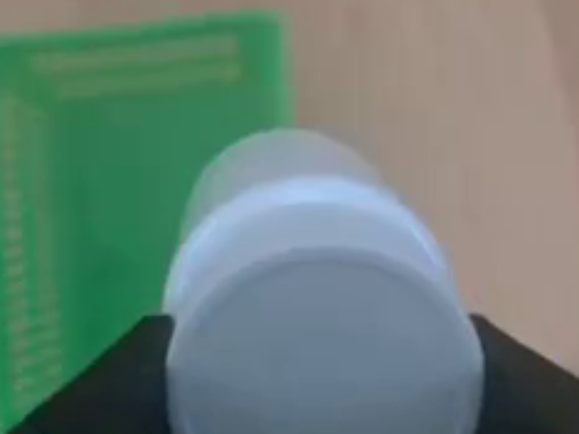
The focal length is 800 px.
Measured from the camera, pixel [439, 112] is 333 mm away.
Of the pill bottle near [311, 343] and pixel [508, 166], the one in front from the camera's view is the pill bottle near [311, 343].
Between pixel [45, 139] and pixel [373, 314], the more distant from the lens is pixel [45, 139].
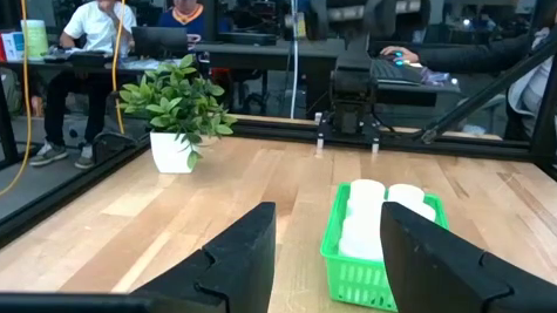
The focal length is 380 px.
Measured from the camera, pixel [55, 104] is 3033 mm away.
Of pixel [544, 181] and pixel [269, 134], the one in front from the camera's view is pixel [544, 181].
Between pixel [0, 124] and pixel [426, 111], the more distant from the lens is pixel [0, 124].
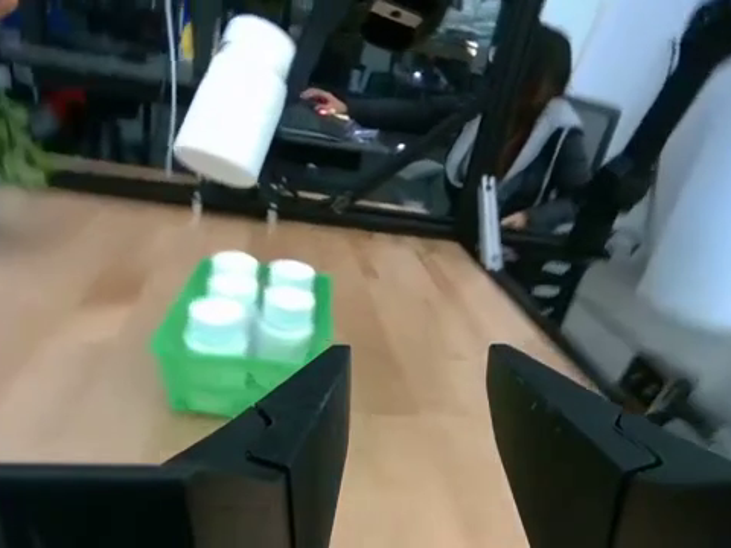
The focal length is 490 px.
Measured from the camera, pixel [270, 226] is 712 mm away.
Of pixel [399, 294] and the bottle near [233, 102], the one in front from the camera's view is the bottle near [233, 102].
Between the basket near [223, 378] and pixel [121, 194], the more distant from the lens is pixel [121, 194].
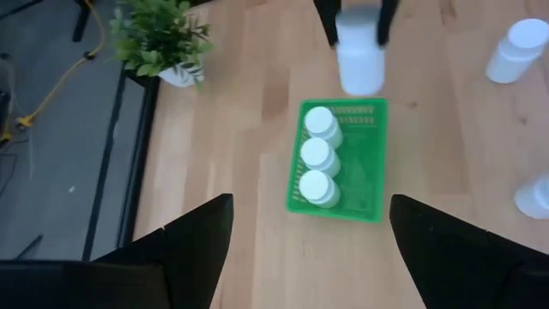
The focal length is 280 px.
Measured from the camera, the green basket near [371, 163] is 381 mm away.
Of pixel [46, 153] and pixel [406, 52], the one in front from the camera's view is pixel [406, 52].
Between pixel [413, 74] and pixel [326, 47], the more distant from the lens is pixel [326, 47].
